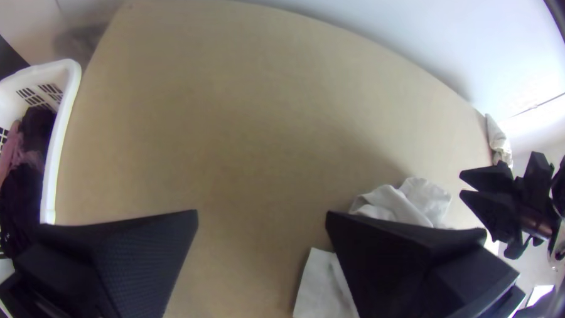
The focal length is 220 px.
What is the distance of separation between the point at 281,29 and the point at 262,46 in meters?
0.056

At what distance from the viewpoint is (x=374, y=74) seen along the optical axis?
342 mm

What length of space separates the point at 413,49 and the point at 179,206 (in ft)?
2.213

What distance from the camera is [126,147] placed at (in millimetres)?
210

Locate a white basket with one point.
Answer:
[60,123]

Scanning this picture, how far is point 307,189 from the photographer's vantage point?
0.264 meters

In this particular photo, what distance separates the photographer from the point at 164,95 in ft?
0.772

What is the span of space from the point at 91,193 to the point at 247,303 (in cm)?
23.5

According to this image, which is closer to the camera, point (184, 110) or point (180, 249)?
point (180, 249)

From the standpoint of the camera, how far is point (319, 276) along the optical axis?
0.808ft

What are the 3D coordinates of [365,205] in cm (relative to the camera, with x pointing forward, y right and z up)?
(25.1, 10.3, -5.7)

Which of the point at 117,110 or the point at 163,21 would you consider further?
the point at 163,21

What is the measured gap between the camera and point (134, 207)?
0.660 feet

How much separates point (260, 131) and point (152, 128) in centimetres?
13.4

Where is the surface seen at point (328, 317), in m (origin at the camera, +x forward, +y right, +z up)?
(0.238, 0.070, -0.219)

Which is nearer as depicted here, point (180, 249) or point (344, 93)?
point (180, 249)

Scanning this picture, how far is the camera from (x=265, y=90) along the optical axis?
27.4 centimetres

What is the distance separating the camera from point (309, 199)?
0.859 ft
